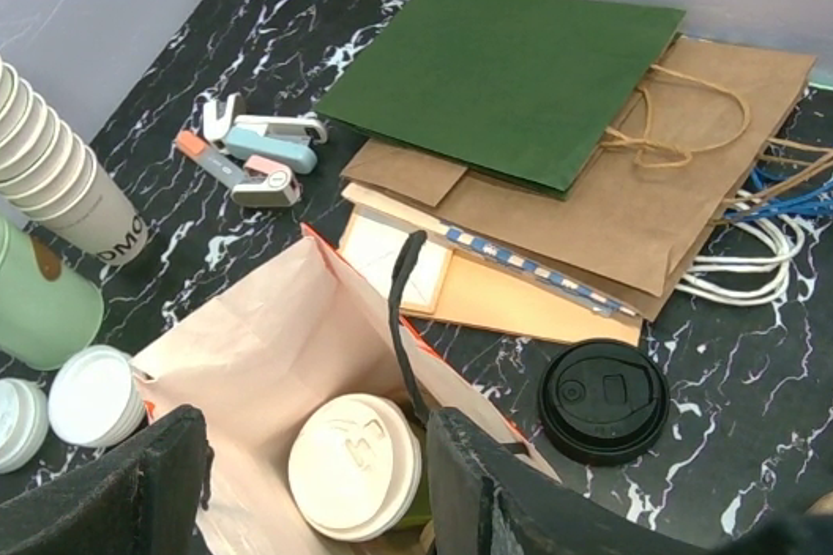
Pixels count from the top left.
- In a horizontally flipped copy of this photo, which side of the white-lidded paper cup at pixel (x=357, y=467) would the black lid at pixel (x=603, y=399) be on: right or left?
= left
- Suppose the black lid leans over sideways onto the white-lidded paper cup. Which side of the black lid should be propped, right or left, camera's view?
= left
